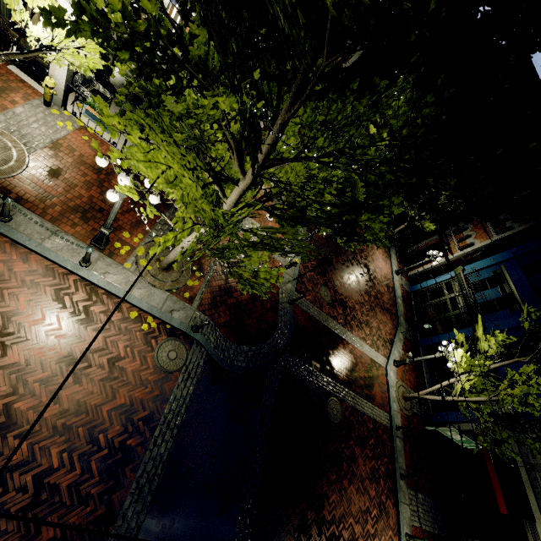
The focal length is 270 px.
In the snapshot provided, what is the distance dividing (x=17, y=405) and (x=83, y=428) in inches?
55.5

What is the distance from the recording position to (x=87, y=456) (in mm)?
6094

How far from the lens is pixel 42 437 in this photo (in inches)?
227

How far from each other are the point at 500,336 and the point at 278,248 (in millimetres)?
12231

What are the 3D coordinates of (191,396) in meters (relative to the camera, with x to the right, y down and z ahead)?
(-2.36, 3.74, 8.06)

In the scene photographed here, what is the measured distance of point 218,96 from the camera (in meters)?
2.69

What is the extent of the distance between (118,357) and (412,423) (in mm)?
15428

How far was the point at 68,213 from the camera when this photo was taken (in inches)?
309

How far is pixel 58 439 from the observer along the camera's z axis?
591 cm

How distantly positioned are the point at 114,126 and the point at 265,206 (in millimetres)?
2190

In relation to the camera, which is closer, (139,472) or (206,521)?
(139,472)

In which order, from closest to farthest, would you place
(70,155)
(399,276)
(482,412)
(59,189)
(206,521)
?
(206,521), (59,189), (70,155), (482,412), (399,276)

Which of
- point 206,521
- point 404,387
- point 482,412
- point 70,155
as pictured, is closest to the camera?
point 206,521

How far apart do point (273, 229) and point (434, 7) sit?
13.6 ft

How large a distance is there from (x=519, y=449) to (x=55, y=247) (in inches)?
825

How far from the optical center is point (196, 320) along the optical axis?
9.03 meters

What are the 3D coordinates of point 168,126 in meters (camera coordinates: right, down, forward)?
(-1.45, -2.06, 3.86)

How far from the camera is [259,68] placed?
3504 millimetres

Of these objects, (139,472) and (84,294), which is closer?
(139,472)

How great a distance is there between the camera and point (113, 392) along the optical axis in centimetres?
689

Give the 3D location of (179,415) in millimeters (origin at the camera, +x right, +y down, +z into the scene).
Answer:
(-2568, 4097, 7645)

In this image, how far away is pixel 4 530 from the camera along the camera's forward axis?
498 centimetres
